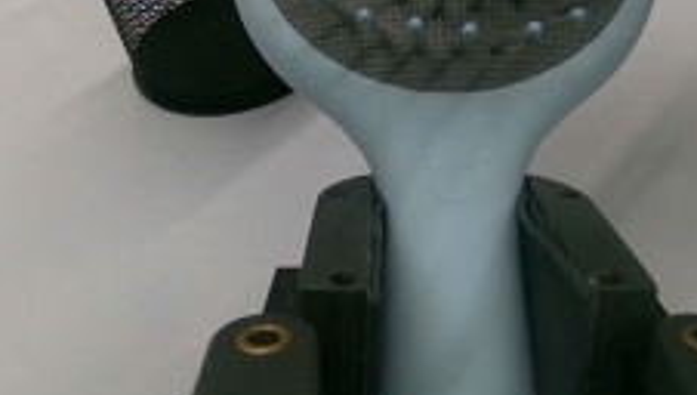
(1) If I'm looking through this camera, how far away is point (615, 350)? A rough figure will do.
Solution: 69 millimetres
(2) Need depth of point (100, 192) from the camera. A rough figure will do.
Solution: 237 millimetres
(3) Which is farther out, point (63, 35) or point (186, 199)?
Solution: Point (63, 35)
